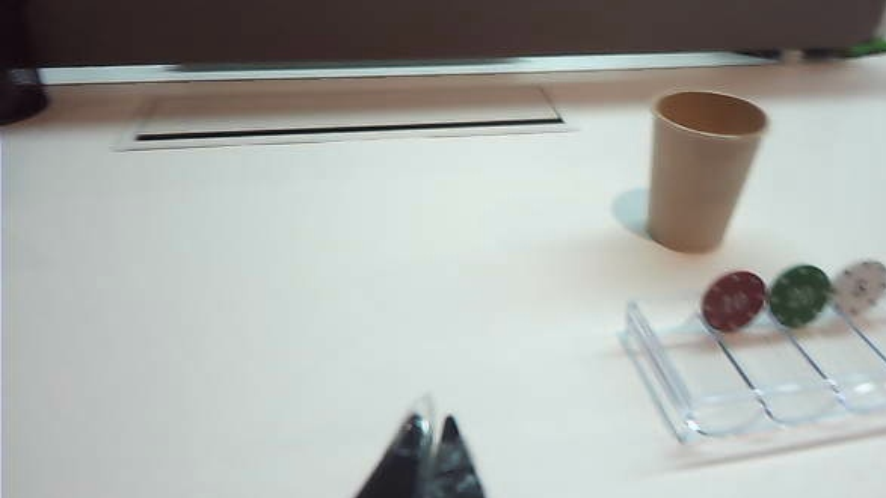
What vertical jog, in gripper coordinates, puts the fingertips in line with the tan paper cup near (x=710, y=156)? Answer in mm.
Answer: Down by 115mm.
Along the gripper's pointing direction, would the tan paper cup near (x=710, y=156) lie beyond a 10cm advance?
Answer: Yes.
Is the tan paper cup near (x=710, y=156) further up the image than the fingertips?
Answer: Yes.
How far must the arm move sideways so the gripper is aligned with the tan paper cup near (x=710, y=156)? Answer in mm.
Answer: Right by 136mm.
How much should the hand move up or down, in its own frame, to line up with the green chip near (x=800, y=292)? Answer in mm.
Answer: Down by 169mm.
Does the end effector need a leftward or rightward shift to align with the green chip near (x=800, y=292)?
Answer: Right.
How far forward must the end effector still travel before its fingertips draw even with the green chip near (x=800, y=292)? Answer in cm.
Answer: 24.3cm.
